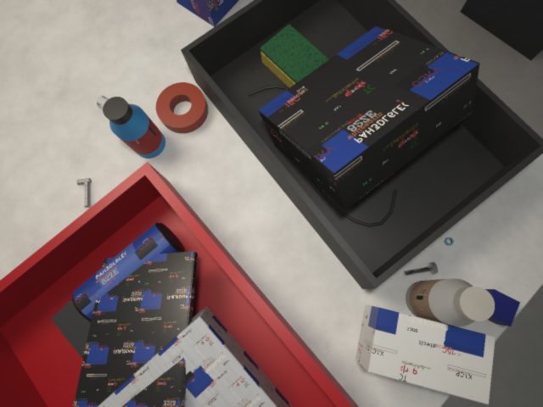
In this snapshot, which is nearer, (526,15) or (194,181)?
(194,181)

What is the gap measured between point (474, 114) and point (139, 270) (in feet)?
1.52

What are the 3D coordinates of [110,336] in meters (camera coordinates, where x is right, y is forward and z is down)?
(-0.176, 0.388, 0.145)

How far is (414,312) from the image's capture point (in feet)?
1.40

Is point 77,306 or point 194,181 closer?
point 77,306

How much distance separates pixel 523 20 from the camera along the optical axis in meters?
1.44

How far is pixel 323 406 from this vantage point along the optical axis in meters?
0.42

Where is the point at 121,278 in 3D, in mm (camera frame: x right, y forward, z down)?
(-176, 416, 88)

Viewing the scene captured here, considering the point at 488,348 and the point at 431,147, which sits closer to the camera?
the point at 488,348

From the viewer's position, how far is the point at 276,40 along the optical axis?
50.2 cm

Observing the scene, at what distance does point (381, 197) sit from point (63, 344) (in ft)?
1.49

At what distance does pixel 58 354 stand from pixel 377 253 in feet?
1.40

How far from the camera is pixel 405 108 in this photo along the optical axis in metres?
0.36

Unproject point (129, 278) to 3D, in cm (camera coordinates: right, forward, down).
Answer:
(-16.6, 41.5, 8.8)

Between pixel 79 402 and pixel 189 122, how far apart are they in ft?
1.17

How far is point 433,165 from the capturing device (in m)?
0.48

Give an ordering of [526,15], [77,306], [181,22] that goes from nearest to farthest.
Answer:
[77,306] < [181,22] < [526,15]

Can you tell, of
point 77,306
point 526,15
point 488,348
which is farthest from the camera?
point 526,15

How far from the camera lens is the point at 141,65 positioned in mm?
547

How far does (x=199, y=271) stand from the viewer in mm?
464

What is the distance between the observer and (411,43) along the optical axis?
0.42 metres

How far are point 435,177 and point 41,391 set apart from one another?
22.60 inches

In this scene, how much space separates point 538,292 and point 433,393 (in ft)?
3.98
